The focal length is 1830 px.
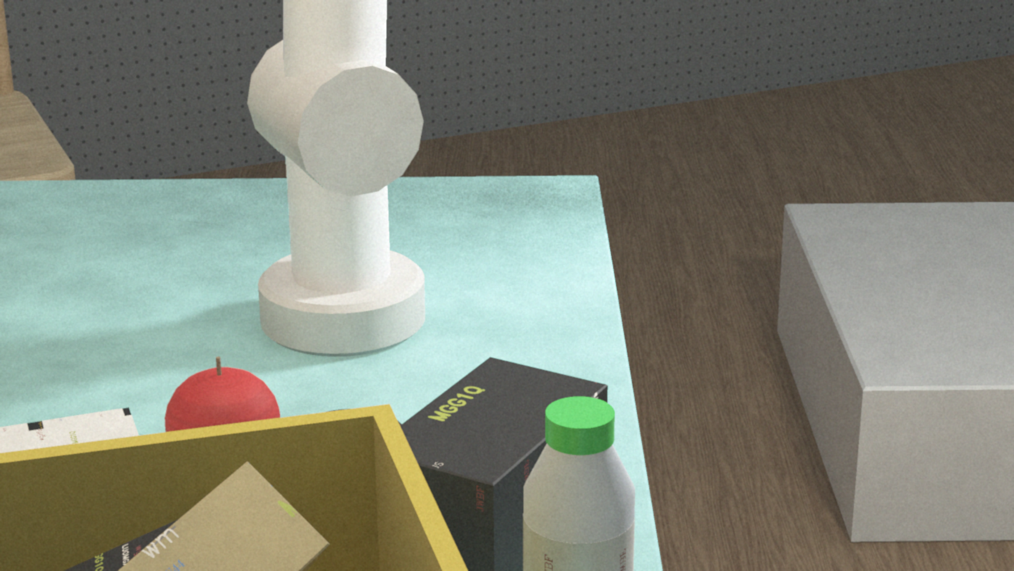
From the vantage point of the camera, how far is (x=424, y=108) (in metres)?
3.929

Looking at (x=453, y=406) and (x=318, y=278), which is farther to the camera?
(x=318, y=278)

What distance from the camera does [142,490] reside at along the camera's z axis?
784 mm

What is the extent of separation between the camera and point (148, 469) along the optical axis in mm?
780

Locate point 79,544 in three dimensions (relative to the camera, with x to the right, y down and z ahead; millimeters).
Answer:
(-184, 111, 785)

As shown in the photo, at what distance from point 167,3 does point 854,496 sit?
1861mm

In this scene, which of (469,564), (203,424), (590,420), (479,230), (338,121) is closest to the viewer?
(590,420)

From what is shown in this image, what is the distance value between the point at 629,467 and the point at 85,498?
334 mm

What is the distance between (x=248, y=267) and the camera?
1.268 metres

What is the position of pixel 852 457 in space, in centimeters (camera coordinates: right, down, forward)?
(45.4, 22.6, 239.7)

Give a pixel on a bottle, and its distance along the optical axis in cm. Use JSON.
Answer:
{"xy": [579, 494], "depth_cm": 78.2}

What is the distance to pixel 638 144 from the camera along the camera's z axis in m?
3.921

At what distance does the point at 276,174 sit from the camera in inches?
147.89

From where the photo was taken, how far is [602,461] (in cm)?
78.6

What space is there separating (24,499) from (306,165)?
0.358 metres

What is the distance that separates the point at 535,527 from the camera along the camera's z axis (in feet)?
2.608

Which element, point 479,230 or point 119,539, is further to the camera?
point 479,230

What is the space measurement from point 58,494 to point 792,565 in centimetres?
171.2
